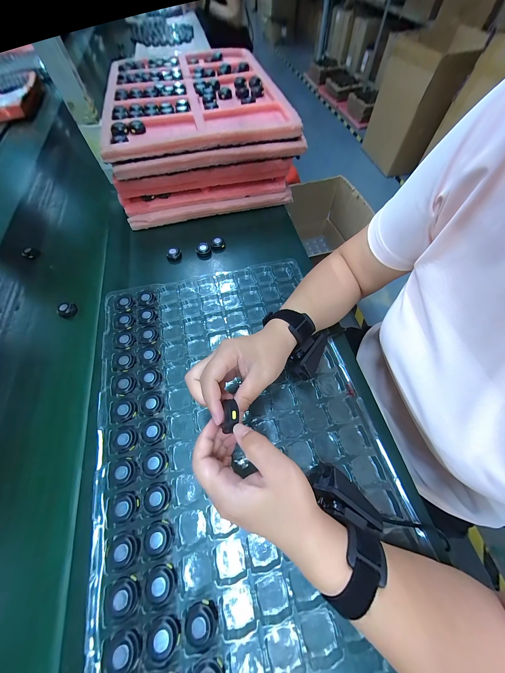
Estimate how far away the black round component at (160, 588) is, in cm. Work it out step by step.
Edges: (160, 564), (160, 605)
Real size ≈ 4.2 cm
Size in pixels = 605 − 564 = 41 px
Focal length ≈ 220 px
Depth = focal length × real size / size in pixels = 220 × 4.2 / 41 = 22.5 cm
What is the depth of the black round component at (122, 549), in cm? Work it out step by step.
Edges: (123, 534), (123, 568)
Real size ≈ 3.7 cm
Size in pixels = 568 − 534 = 34 px
Depth = focal length × real size / size in pixels = 220 × 3.7 / 34 = 23.9 cm
